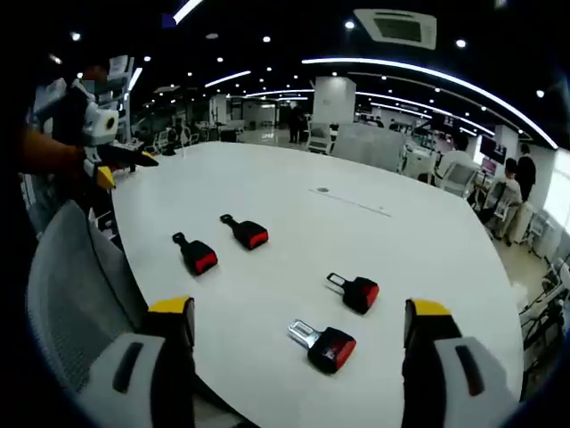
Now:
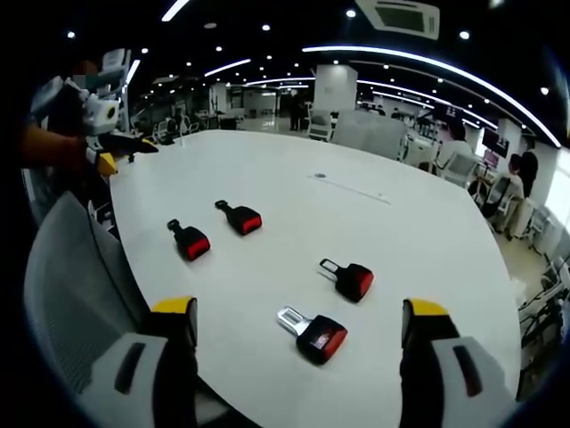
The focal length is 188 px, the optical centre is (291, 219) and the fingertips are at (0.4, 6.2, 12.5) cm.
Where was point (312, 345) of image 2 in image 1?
[324, 356]
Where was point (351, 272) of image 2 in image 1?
[357, 285]
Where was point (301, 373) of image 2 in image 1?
[311, 383]
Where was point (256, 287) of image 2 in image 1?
[265, 301]
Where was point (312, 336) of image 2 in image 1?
[323, 347]
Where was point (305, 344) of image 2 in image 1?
[316, 355]
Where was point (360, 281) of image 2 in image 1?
[366, 293]
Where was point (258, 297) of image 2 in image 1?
[268, 311]
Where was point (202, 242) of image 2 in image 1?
[210, 257]
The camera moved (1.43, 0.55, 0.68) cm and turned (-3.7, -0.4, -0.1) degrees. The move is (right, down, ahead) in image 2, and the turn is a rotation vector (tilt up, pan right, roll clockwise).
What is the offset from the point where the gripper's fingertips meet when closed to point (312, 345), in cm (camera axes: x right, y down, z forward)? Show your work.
Match in image 1: (324, 356)
Lens distortion: too large to triangulate
Estimated depth ≈ 17.4 cm
Right of the camera ≈ 2.3 cm
Down from the camera ≈ 14.0 cm
From the fingertips = (right, down, depth) − fingertips = (2.3, 14.0, 17.4) − (0.4, 6.2, 12.5) = (1.9, 7.8, 4.9) cm
Between the fingers? no
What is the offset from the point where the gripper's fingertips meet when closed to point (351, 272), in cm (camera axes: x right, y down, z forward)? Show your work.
Match in image 1: (357, 285)
Lens distortion: small
Corrected for the turn = (357, 285) rotated by (3.7, 0.4, 0.1) degrees = (357, 272)
Disparity in x = 357 − 351 = 6 px, too small to triangulate
Estimated depth ≈ 26.2 cm
Right of the camera ≈ 8.9 cm
Down from the camera ≈ 7.9 cm
From the fingertips = (right, down, depth) − fingertips = (8.9, 7.9, 26.2) − (0.4, 6.2, 12.5) = (8.5, 1.7, 13.7) cm
Between the fingers? no
